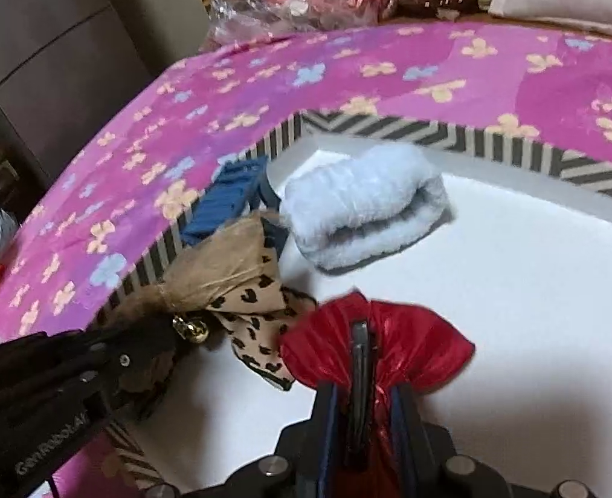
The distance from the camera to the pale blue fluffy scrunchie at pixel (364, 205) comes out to 17.2 centimetres.
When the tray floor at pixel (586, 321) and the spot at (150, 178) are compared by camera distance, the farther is the spot at (150, 178).
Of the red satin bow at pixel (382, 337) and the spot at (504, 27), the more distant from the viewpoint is the spot at (504, 27).
